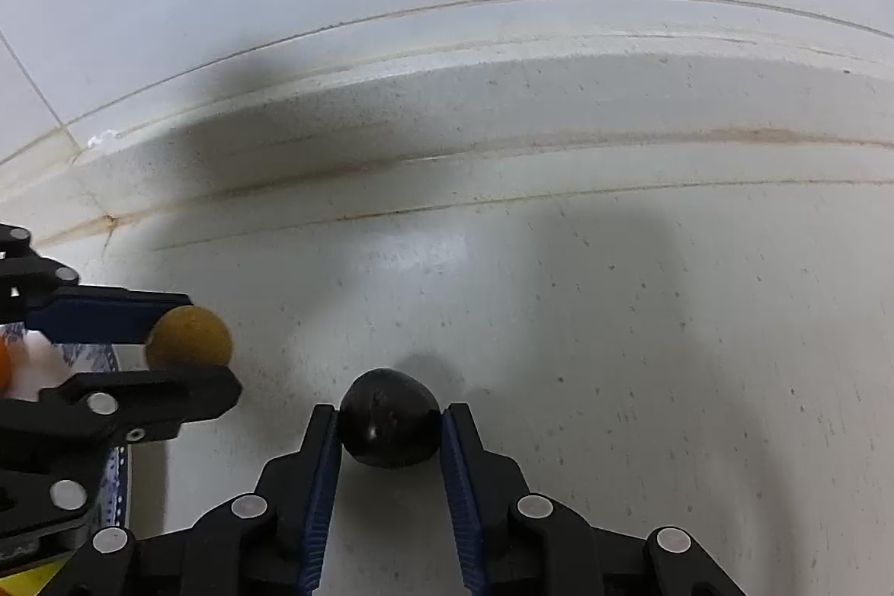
> Counting sideways only, which of the dark round fruit at (x=389, y=422) or the yellow-green fruit at (x=190, y=333) sits farther from the left side of the frame?
[A] the yellow-green fruit [B] the dark round fruit
B
> Compared with the yellow-green fruit at (x=190, y=333), which side edge of the frame is the dark round fruit at (x=389, y=422) closer to, right or left?
[A] right [B] left
A
